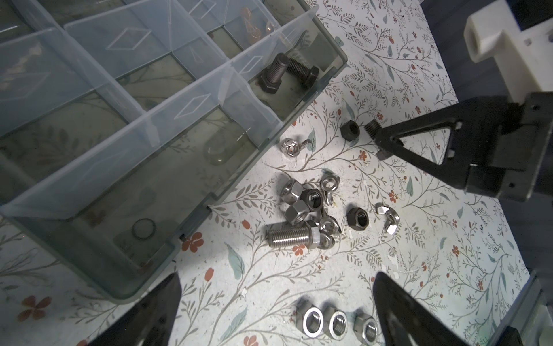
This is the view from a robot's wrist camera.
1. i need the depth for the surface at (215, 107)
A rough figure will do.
roughly 20 centimeters
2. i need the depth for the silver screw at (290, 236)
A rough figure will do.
roughly 18 centimeters
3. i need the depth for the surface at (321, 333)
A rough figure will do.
roughly 19 centimeters
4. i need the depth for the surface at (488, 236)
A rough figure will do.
roughly 39 centimeters
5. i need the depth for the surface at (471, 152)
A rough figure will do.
roughly 14 centimeters
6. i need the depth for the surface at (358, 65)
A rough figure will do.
roughly 33 centimeters
